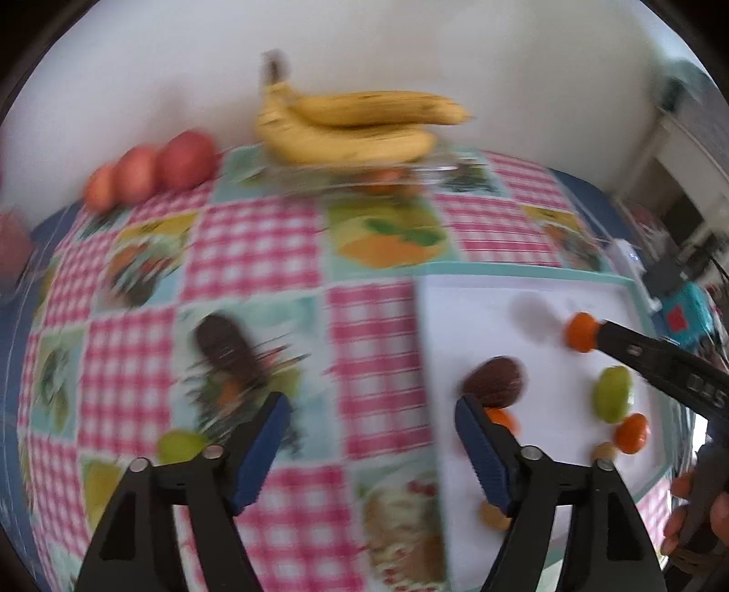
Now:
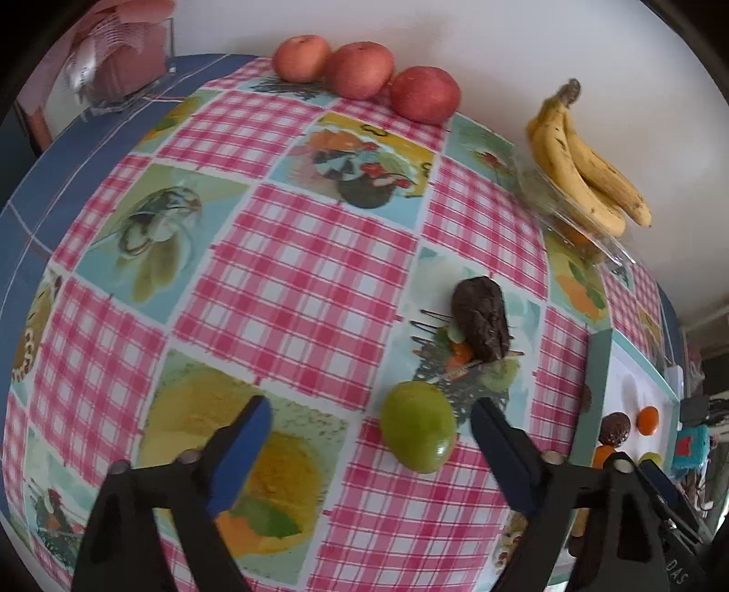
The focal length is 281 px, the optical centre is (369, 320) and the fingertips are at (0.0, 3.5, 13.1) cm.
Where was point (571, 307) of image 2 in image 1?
[368, 270]
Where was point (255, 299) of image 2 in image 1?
[103, 407]
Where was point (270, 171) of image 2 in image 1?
[93, 308]
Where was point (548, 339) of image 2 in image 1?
[340, 324]
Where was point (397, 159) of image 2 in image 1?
[161, 245]
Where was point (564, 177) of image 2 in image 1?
[290, 151]
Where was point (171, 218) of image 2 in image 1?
[57, 374]
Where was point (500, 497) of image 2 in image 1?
[335, 513]
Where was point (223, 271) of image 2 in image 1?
[86, 396]
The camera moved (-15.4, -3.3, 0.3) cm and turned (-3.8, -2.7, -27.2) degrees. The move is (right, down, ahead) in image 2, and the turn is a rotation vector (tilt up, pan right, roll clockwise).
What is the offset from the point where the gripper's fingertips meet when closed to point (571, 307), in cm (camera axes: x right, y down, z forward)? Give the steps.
In image 1: (368, 270)
Lens distortion: too large to triangulate
Depth by eye ≈ 20.9 cm
Right of the camera ≈ 18.5 cm
Down from the camera ≈ -1.2 cm
From the fingertips = (right, down, depth) - fingertips = (18.5, -1.2, 20.9) - (0.0, 3.5, 13.1) = (18.5, -4.7, 7.8) cm
Between the fingers? no
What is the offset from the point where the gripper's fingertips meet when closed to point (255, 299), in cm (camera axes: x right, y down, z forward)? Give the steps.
In image 1: (103, 407)
Lens distortion: too large to triangulate
Depth by eye ≈ 15.2 cm
Right of the camera ≈ -6.5 cm
Down from the camera ≈ -1.2 cm
From the fingertips = (right, down, depth) - fingertips = (-6.5, -1.2, 15.2) - (0.0, 3.5, 13.1) = (-6.5, -4.7, 2.1) cm
Between the fingers? no
